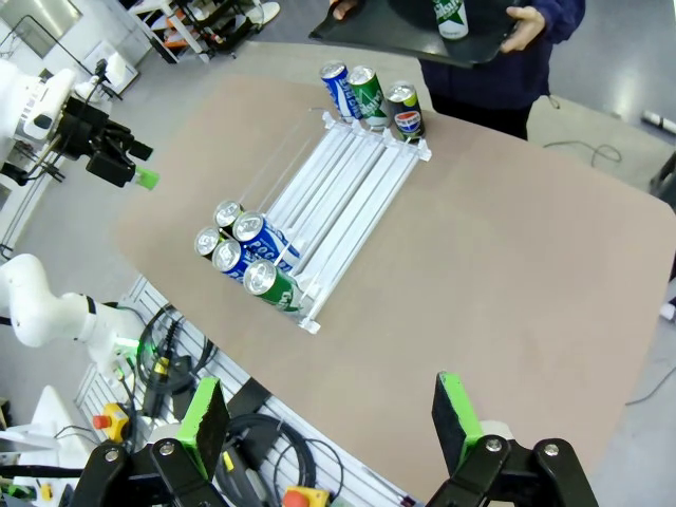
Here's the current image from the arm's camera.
The picture puts pixel <221, 55> at a depth of 273.6 centimetres.
Depth comparison of pixel <414, 290> and pixel <308, 213>: the farther is pixel <308, 213>.
The range from the camera to pixel <268, 196> is 75.9 centimetres.
The straight-line distance between pixel <270, 258> and pixel <308, 213> is 13.6 centimetres.
Between pixel <270, 258> and pixel <621, 74>, the one that comes first in depth is pixel <270, 258>.
